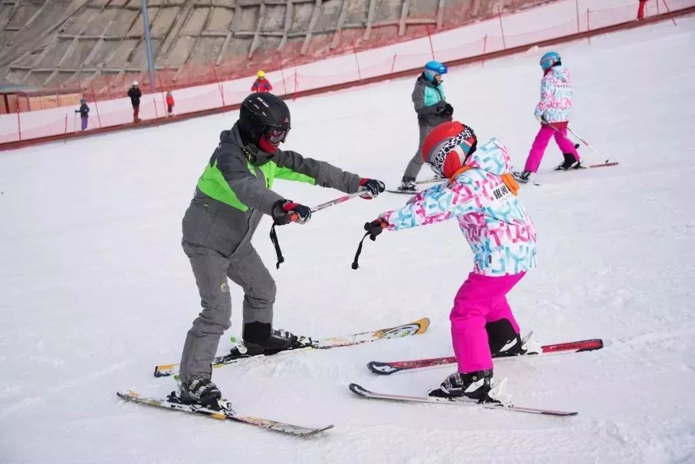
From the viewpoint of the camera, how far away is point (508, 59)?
19.1m

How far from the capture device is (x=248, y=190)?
3.74 m

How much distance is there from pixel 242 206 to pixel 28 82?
33.6 meters

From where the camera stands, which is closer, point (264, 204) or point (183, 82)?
point (264, 204)

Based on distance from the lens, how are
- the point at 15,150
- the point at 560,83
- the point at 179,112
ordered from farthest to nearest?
the point at 179,112 → the point at 15,150 → the point at 560,83

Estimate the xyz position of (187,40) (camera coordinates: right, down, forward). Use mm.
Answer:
(-7840, -9370, 32500)

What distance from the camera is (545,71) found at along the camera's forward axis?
9031 millimetres

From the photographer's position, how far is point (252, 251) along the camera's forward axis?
14.8 ft

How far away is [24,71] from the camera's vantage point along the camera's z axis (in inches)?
1320

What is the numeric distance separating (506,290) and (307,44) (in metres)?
27.9

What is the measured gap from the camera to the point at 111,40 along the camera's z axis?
33.7 metres

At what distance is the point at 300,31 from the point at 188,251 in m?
28.6

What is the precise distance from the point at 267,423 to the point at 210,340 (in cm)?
65

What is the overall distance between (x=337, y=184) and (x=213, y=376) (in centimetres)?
162

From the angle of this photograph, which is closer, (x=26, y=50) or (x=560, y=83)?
(x=560, y=83)

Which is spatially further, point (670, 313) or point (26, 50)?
point (26, 50)

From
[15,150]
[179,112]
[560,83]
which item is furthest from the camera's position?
[179,112]

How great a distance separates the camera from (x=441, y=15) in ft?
94.5

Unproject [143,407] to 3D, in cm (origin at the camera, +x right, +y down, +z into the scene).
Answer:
(-132, 114, 429)

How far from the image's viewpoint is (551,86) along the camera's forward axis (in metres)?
8.86

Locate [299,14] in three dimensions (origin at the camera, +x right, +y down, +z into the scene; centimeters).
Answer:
(-230, -1041, 3173)

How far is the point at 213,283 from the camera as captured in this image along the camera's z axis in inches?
161

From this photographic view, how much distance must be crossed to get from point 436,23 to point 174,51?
1284cm
